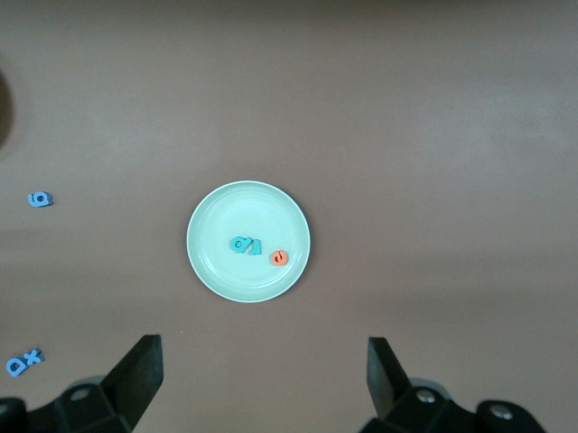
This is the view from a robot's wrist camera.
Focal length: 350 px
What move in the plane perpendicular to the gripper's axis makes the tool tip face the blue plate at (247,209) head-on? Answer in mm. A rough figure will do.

left by 57, up by 25

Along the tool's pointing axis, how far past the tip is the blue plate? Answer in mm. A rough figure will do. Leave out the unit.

418

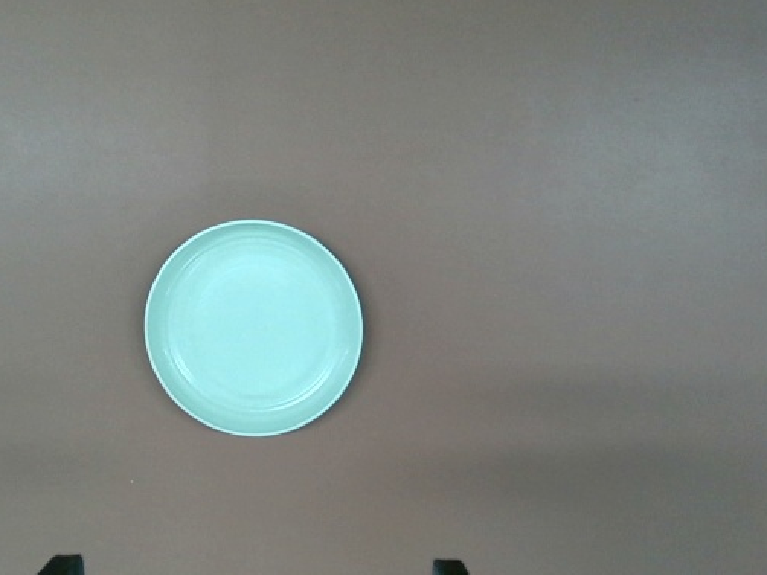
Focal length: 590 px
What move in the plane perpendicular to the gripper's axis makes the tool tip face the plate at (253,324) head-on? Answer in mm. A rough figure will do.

left by 31, up by 46

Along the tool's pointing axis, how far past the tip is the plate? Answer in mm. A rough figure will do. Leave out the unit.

399

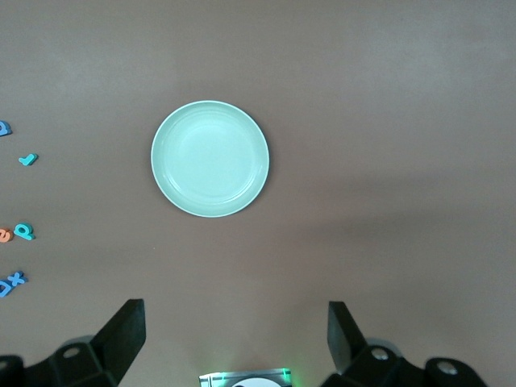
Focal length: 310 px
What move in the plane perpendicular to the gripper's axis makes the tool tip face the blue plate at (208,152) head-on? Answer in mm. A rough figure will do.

left by 75, up by 88

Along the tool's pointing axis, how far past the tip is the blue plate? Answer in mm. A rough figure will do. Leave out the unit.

393

